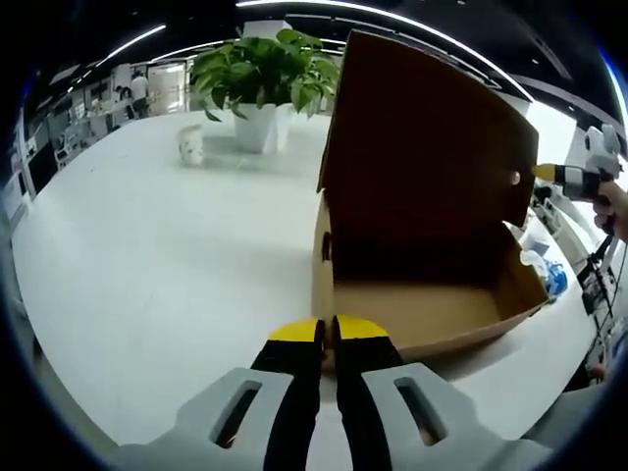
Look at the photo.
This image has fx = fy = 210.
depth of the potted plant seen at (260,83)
33.4 centimetres
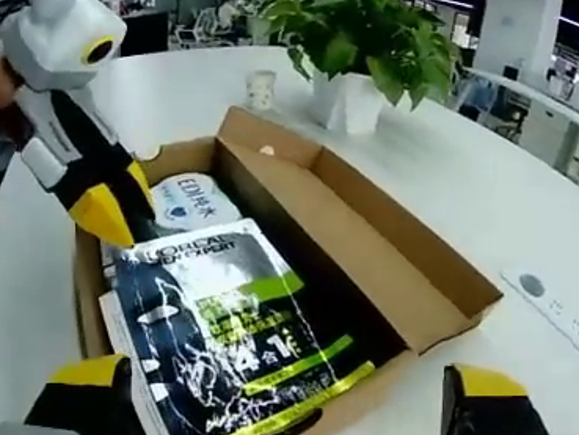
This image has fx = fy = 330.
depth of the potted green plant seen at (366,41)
49.7 centimetres
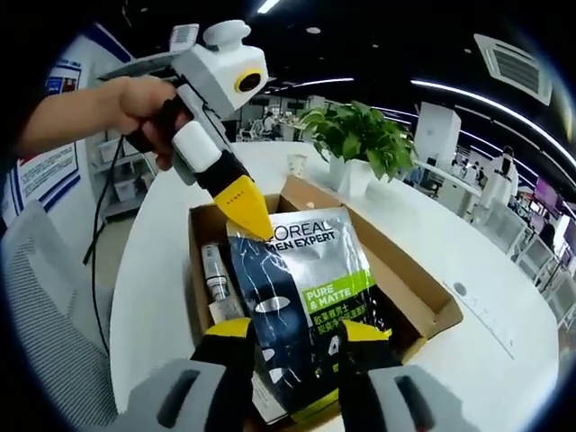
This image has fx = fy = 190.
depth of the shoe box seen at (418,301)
23.6 centimetres
